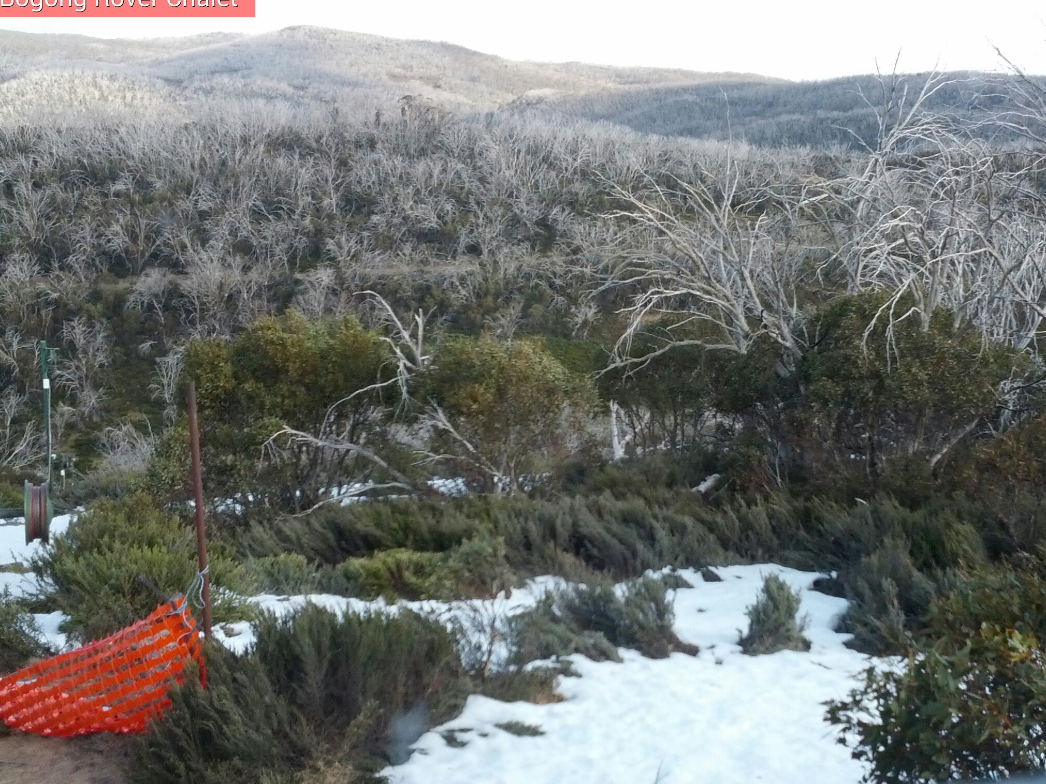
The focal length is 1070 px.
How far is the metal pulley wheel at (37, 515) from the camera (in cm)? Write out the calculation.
Endpoints: (28, 480), (28, 543)
Physical size ≈ 30.3 cm
Apparent size = 543 - 480 = 63 px
Depth = focal length × physical size / apparent size = 1070 × 30.3 / 63 = 514.6 cm
